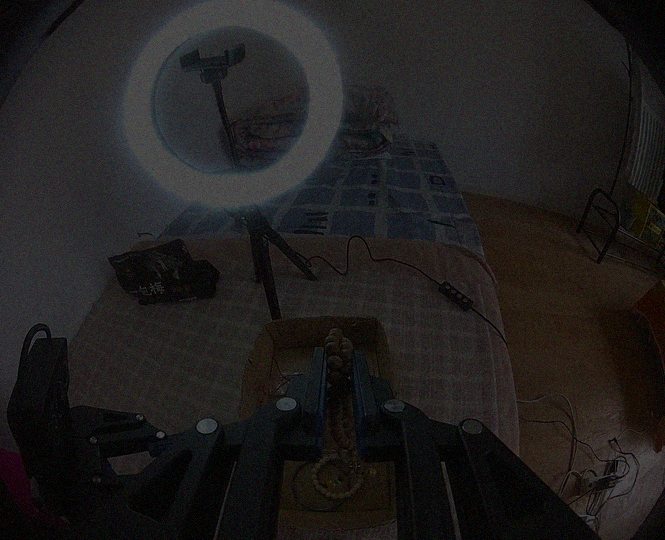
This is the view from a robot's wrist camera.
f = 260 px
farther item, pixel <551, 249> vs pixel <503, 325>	pixel <551, 249>
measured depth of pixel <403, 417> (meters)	0.072
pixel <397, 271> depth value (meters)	0.483
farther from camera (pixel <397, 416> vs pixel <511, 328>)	pixel <511, 328>
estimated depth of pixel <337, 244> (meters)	0.552
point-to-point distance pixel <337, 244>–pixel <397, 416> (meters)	0.498
